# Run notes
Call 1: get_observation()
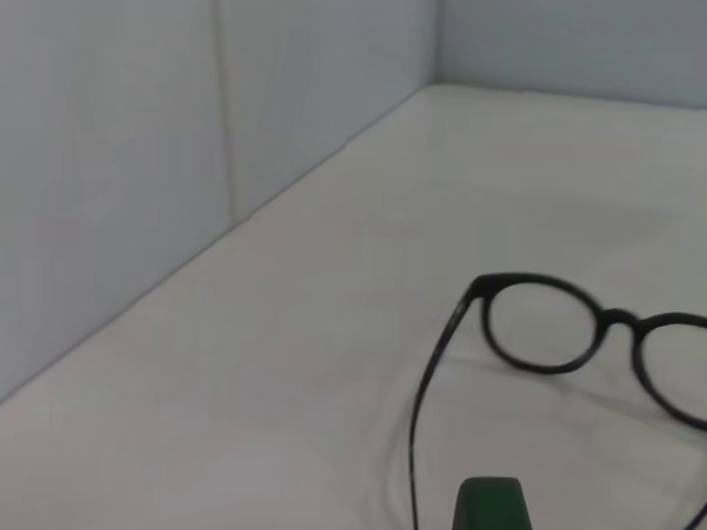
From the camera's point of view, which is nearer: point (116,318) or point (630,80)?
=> point (116,318)
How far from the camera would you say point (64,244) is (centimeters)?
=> 44.0
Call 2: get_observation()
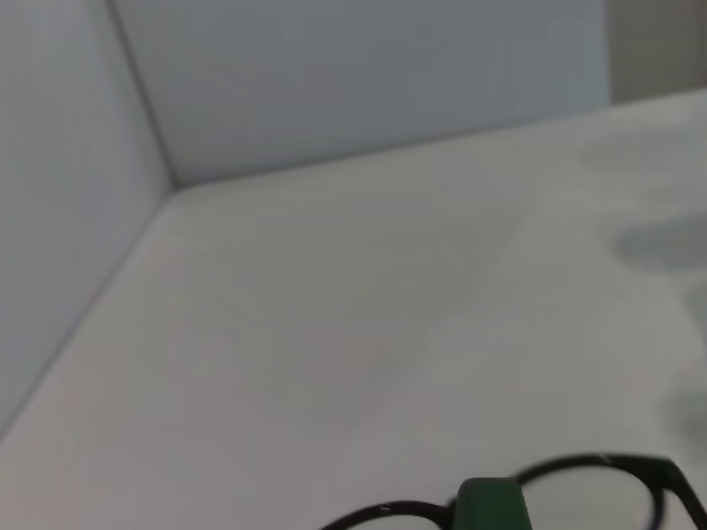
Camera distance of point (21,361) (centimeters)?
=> 51.8
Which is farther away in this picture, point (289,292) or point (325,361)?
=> point (289,292)
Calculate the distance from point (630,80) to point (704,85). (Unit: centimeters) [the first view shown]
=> 6.5
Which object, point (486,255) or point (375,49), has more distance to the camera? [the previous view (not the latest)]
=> point (375,49)
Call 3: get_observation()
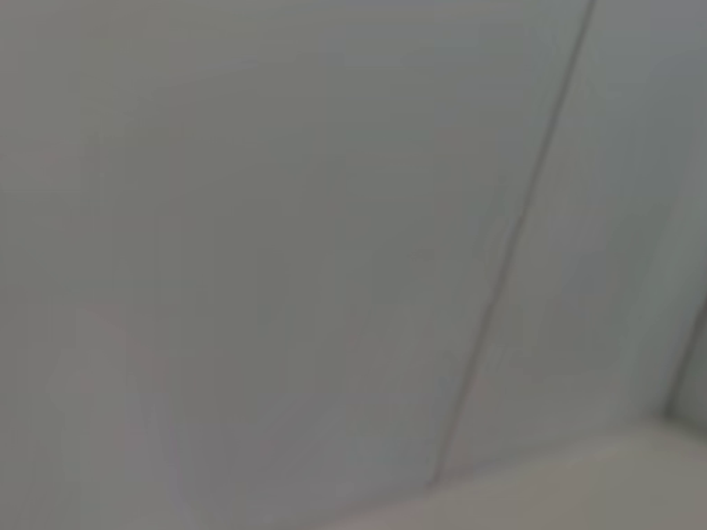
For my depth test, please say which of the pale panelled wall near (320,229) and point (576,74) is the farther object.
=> point (576,74)
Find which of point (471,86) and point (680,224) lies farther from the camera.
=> point (680,224)
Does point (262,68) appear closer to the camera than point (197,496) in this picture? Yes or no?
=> yes
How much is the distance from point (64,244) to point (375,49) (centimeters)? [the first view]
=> 40.1
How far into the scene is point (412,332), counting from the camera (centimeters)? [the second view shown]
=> 48.4
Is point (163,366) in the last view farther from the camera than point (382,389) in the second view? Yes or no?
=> no
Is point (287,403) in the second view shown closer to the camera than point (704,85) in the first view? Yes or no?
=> yes
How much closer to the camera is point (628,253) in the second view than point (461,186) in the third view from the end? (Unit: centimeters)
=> 14.9
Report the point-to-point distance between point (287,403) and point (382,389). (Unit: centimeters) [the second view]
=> 5.3
